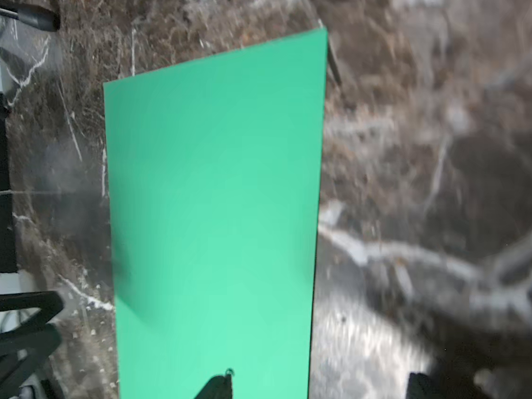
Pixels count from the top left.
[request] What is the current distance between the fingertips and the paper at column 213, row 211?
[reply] Roughly 3.9 inches.
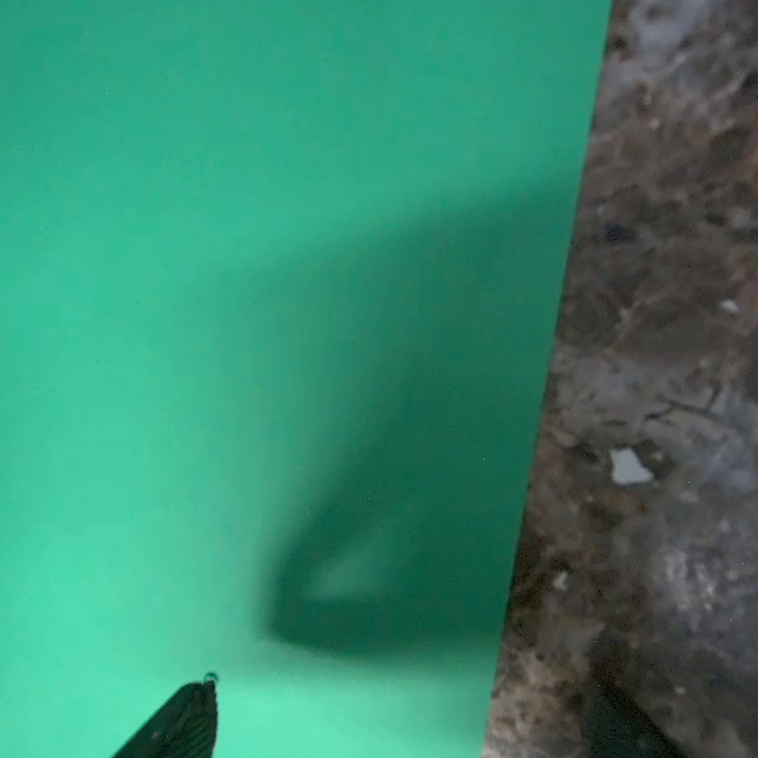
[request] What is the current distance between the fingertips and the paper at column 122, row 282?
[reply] Roughly 3.6 inches.
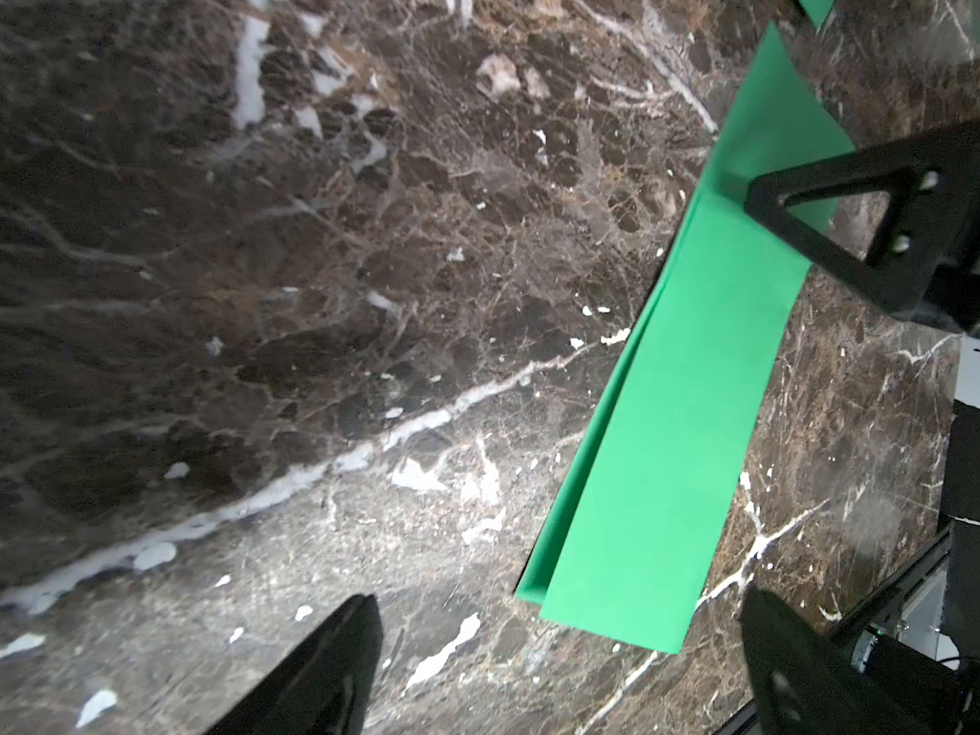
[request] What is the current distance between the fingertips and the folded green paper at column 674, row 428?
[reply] Roughly 5.5 inches.
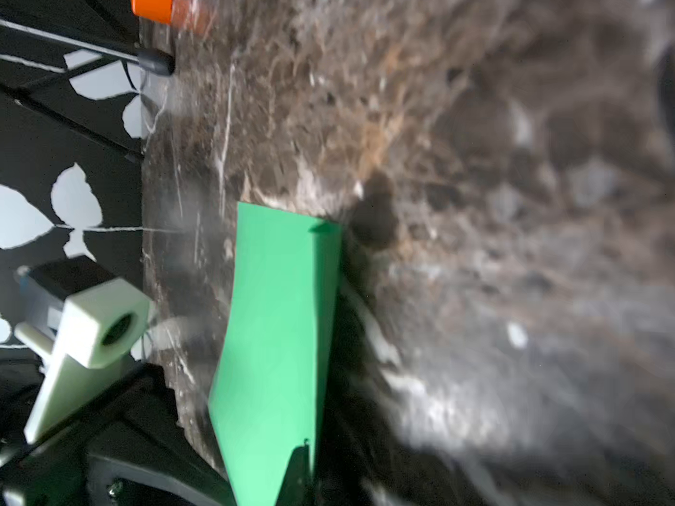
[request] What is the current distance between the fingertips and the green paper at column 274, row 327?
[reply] Roughly 1.8 inches.
